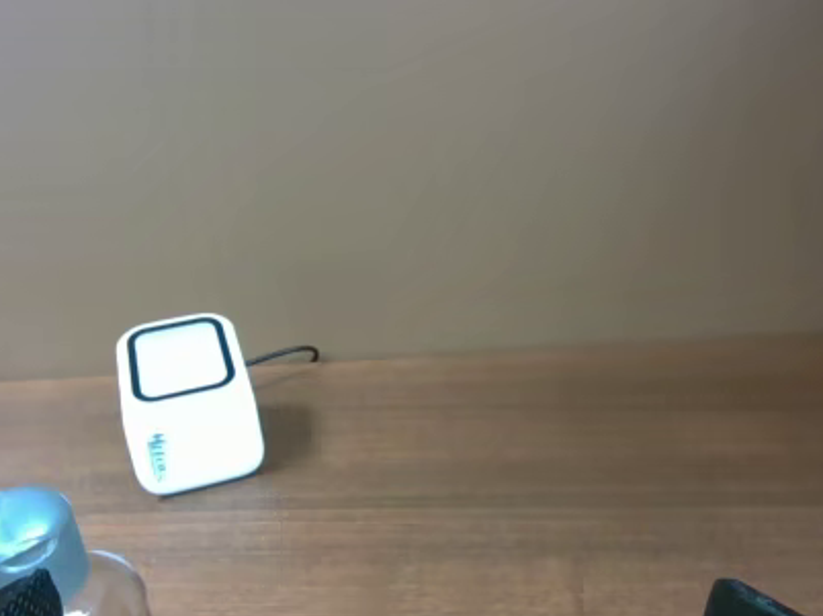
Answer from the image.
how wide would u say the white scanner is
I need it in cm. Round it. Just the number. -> 9
